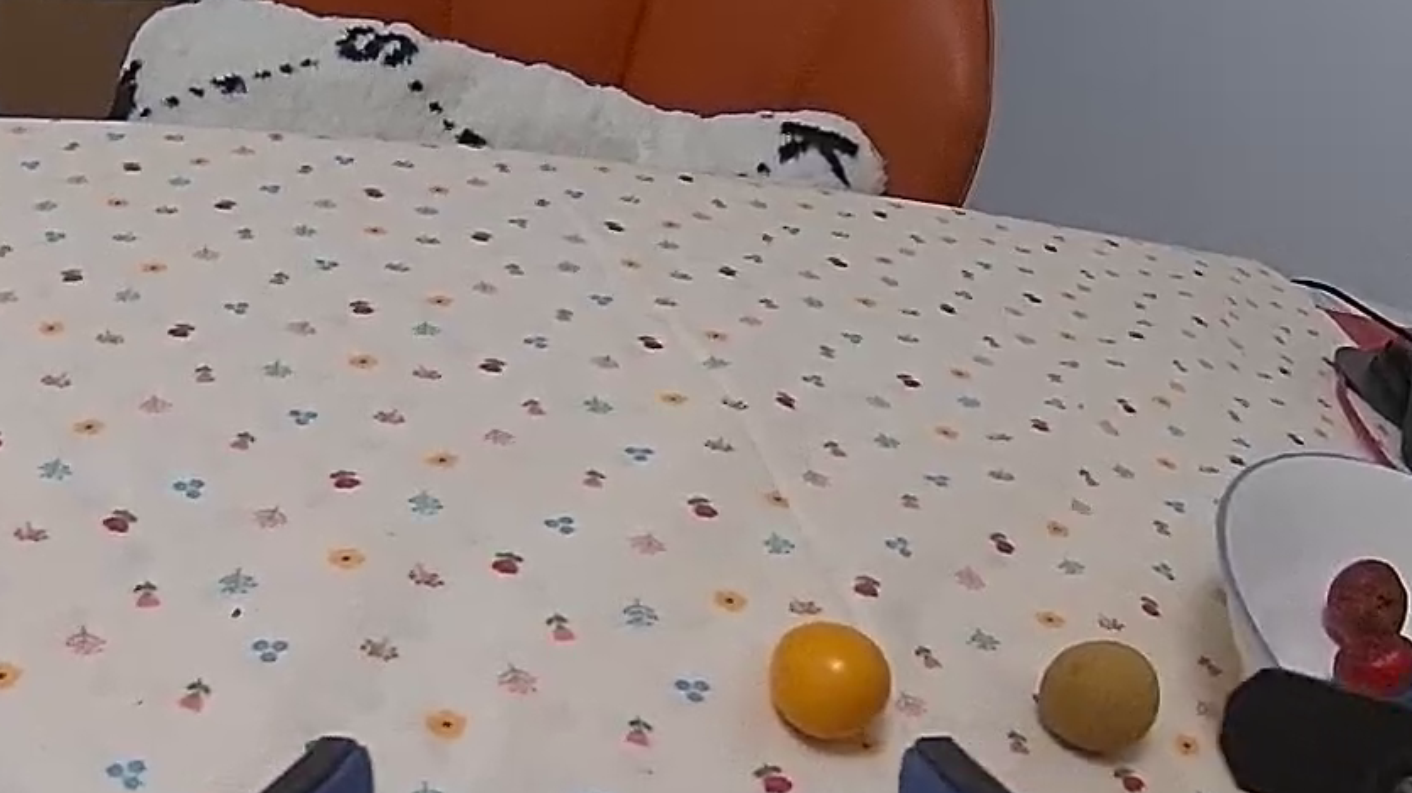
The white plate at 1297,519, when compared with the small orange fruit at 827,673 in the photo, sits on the right.
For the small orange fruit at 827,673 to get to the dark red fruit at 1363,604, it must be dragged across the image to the right.
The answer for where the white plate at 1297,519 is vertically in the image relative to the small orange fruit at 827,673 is up.
